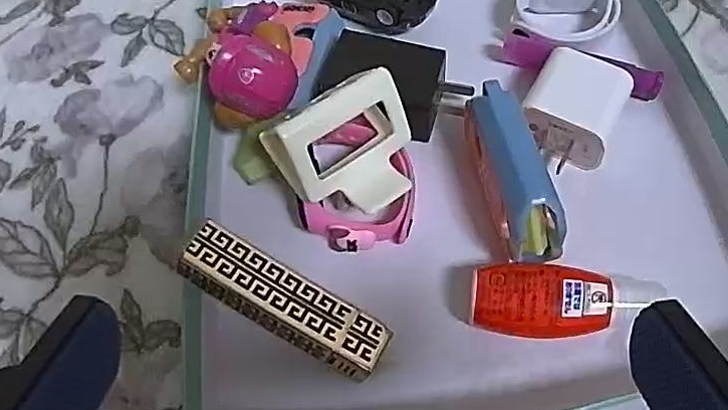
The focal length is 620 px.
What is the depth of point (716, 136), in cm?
24.4
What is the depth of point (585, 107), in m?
0.250
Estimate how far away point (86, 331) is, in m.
0.091
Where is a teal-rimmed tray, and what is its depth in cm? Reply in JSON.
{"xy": [701, 96], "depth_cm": 25.4}
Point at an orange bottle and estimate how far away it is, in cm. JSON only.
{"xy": [535, 297], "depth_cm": 20.8}
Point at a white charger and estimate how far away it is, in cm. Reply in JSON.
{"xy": [575, 107], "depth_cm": 25.0}
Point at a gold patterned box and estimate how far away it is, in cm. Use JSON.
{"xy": [284, 302], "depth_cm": 20.7}
